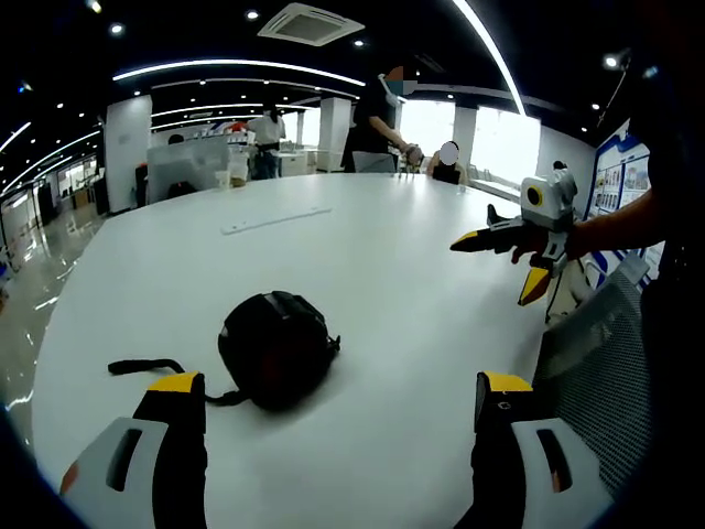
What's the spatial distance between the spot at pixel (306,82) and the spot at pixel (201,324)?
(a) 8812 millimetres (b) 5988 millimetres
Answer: b
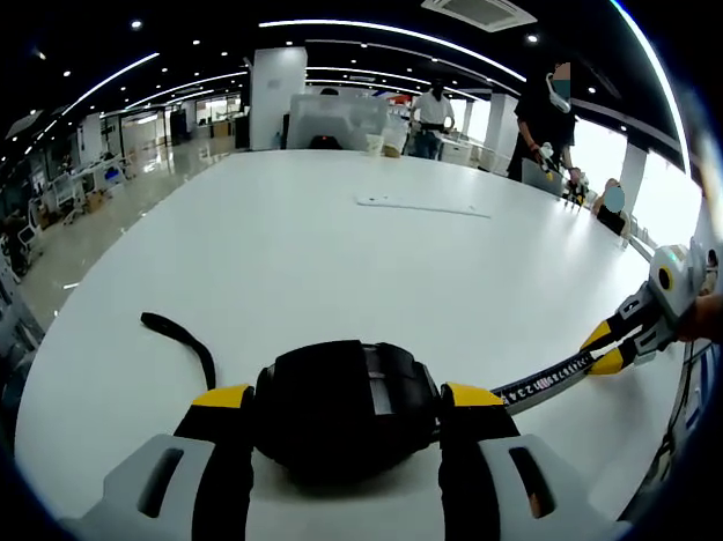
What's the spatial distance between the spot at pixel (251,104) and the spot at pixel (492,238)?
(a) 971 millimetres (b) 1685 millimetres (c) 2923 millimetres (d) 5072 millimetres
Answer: d
